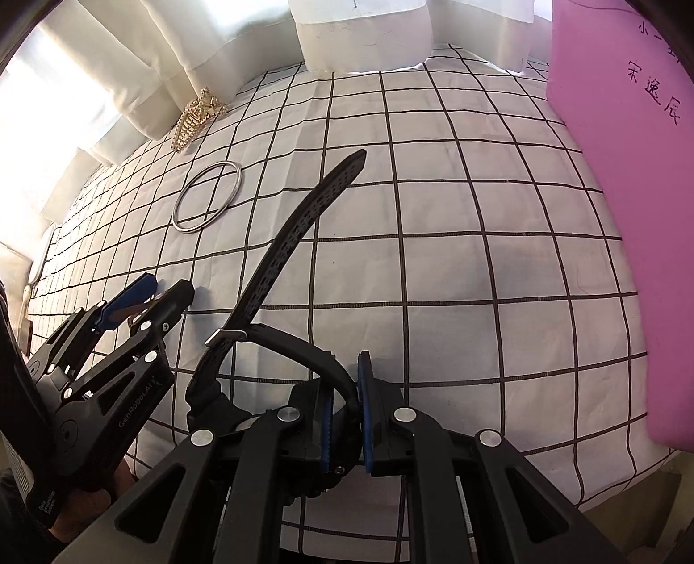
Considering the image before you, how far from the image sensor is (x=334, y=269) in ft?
0.456

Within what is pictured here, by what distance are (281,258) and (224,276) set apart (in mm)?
78

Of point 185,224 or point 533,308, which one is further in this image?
point 185,224

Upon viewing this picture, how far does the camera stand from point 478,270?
12.3 cm

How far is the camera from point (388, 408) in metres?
0.080

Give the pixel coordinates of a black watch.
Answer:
(294, 243)

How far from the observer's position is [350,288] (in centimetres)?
13.3

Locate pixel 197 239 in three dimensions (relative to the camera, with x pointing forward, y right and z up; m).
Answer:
(0.173, -0.106, 0.031)

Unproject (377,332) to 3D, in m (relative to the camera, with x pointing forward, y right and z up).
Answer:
(0.123, 0.014, -0.023)

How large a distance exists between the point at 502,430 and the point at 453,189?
0.417ft

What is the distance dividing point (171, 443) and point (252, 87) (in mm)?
356

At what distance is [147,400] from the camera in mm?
84

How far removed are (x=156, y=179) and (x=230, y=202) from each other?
0.145 meters

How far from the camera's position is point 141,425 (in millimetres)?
79

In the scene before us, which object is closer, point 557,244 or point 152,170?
point 557,244

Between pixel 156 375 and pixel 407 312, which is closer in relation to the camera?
pixel 156 375

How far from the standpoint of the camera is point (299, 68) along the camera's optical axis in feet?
0.826

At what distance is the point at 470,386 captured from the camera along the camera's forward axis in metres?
0.105
